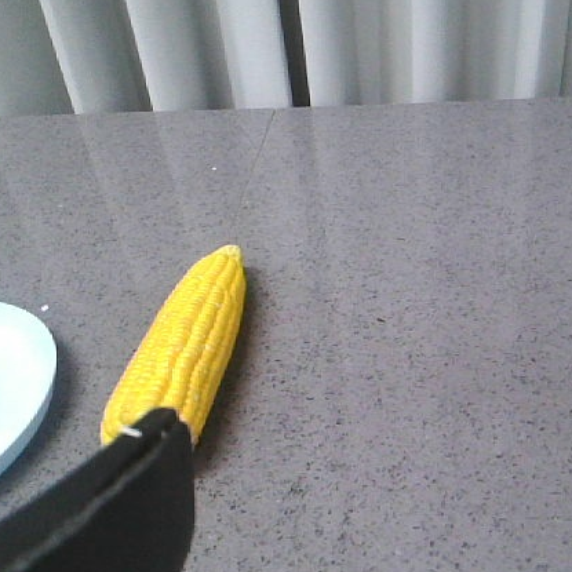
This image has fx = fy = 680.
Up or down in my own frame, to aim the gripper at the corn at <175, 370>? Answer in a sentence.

In the gripper's frame, pointing straight at the corn at <175, 370> requires the gripper to move down.

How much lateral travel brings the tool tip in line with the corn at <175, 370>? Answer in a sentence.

The TCP must translate sideways to align with the corn at <175, 370>, by 10.7 cm to the left.

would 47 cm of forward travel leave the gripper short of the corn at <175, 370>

no

